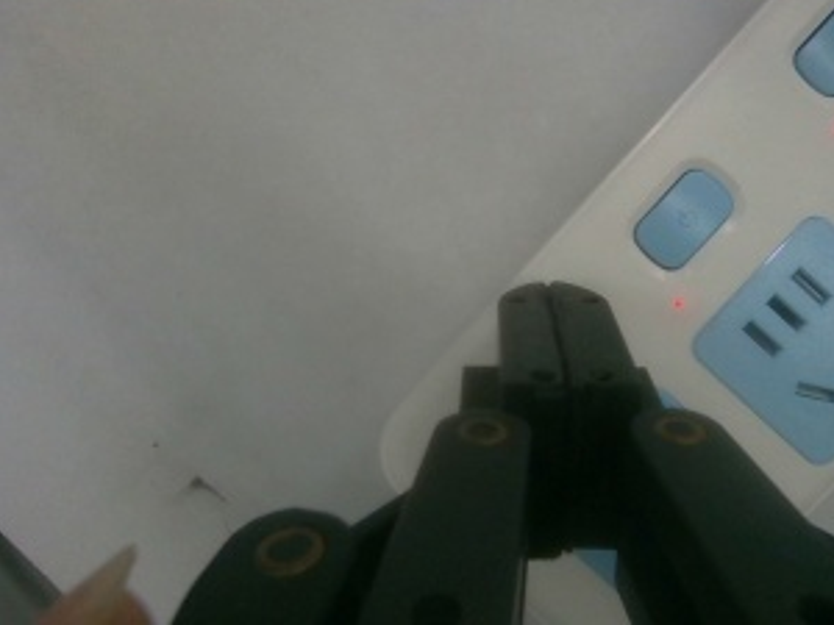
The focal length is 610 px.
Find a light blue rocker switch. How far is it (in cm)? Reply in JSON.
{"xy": [682, 218], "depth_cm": 10.9}
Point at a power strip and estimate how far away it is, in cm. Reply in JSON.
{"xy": [796, 237], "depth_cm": 10.8}
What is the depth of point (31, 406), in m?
0.146
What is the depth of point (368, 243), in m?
0.141
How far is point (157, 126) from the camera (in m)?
0.141
